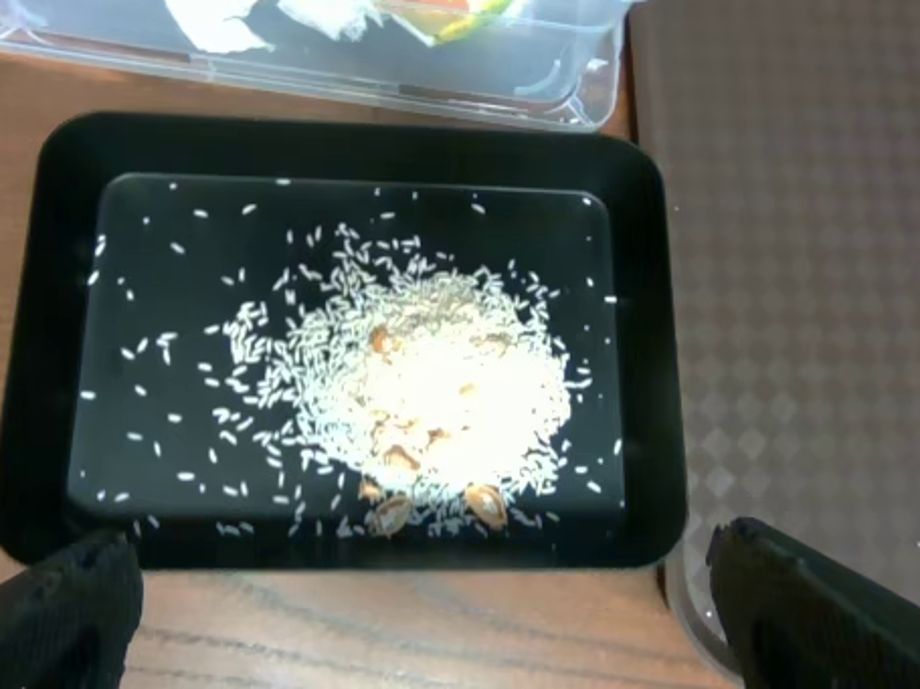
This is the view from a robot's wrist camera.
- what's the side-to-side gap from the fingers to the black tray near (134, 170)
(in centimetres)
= left: 13.5
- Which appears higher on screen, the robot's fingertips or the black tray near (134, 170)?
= the black tray near (134, 170)
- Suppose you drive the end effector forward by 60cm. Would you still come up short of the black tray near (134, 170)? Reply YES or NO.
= NO
